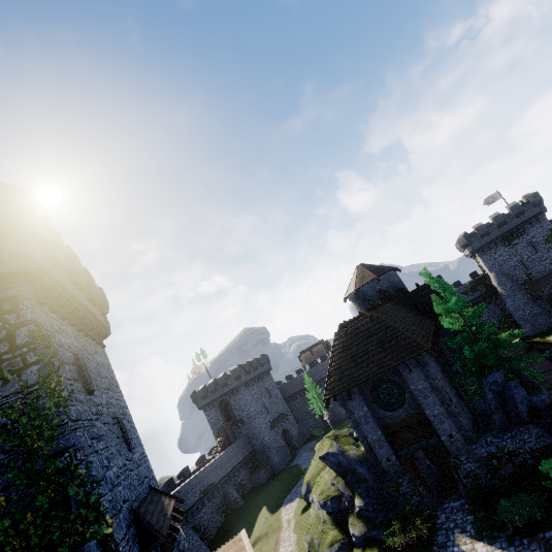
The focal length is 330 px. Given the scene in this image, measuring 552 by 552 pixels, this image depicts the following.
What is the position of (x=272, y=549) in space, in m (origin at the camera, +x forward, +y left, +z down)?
(29.62, 0.18, 24.52)

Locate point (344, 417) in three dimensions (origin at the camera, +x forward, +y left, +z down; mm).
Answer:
(60688, -12792, 26227)

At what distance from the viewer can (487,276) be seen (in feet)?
166

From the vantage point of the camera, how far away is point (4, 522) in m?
8.44

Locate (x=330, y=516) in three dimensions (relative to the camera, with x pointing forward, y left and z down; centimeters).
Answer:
(2017, -342, 1479)

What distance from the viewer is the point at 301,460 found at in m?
48.6

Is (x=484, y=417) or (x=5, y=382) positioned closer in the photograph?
(x=5, y=382)

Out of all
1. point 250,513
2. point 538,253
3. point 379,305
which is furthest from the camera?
point 538,253

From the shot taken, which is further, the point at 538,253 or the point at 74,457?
the point at 538,253

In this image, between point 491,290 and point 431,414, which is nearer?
point 431,414

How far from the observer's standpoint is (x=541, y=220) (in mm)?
45247

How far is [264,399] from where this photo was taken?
5794cm

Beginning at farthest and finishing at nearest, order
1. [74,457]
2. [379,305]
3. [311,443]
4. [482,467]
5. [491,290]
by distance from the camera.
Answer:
[311,443]
[491,290]
[379,305]
[482,467]
[74,457]

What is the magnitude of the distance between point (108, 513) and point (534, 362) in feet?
92.3

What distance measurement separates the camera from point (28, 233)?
37.4 feet

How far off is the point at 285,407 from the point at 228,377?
13.4 m

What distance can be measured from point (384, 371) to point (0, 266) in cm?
1781

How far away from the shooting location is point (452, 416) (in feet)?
57.2

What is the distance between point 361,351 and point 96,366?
47.0 ft

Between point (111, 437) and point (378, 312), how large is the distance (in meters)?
16.3

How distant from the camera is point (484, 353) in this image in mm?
18302

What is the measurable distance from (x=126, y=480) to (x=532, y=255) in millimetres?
54802

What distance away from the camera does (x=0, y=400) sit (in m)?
9.54
